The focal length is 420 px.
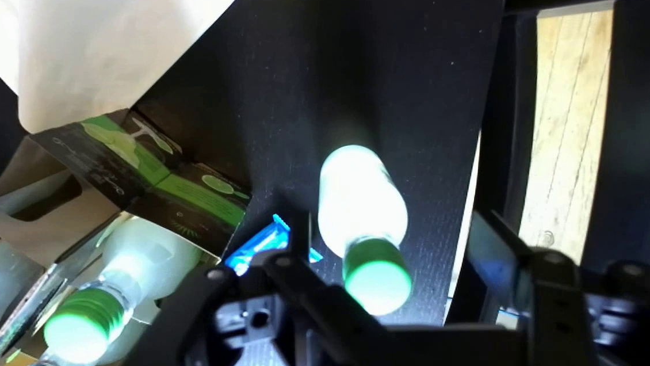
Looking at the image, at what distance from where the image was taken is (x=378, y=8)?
0.29 metres

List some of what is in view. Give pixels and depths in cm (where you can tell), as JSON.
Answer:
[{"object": "blue wrapper", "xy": [261, 244]}, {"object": "green cap", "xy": [378, 284], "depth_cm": 16.2}]

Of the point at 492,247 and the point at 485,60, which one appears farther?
the point at 485,60

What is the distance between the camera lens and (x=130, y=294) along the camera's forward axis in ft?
0.64

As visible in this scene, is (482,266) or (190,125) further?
(190,125)

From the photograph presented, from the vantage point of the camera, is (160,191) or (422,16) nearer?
(160,191)

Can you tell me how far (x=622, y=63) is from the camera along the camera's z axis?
0.760 feet

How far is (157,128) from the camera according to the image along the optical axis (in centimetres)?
31.1

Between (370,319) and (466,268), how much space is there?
32.0 centimetres

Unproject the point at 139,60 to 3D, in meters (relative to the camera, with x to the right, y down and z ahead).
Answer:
(-0.130, -0.086, 0.293)

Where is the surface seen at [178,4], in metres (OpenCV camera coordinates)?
(-0.100, -0.121, 0.285)

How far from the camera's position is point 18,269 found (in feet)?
0.73

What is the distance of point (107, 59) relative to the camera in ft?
0.94

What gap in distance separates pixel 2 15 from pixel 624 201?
0.41 meters

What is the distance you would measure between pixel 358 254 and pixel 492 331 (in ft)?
0.25

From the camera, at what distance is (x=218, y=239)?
23.3 cm

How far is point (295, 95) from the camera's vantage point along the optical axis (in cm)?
30.5

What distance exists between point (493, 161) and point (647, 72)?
0.14 m
